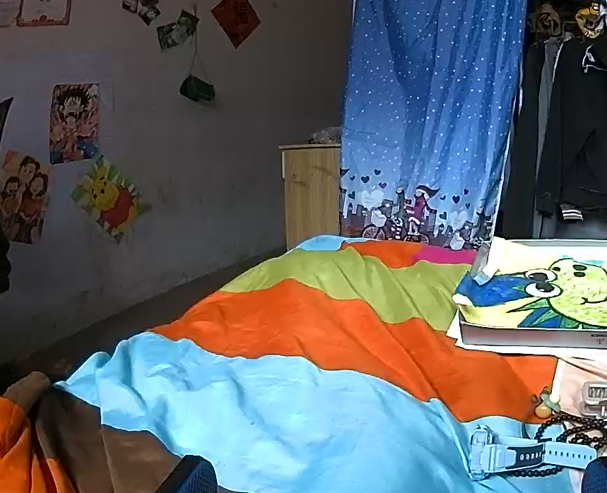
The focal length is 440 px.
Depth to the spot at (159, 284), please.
227.0 centimetres
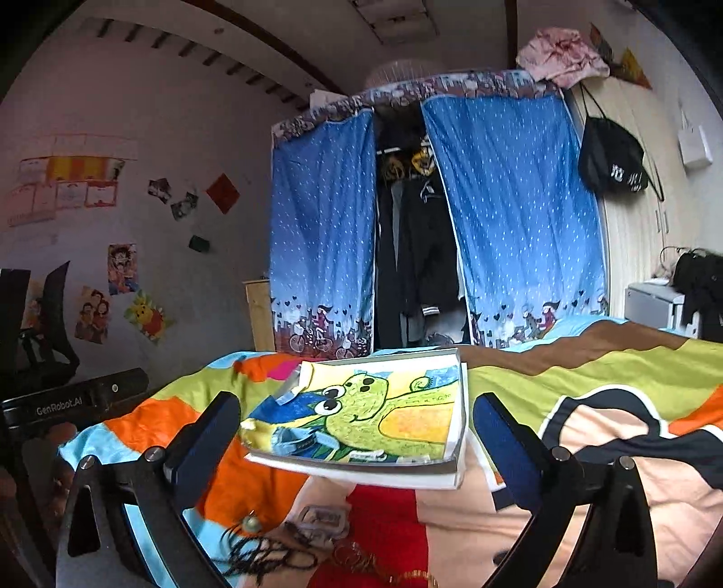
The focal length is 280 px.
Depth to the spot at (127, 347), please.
152.4 centimetres
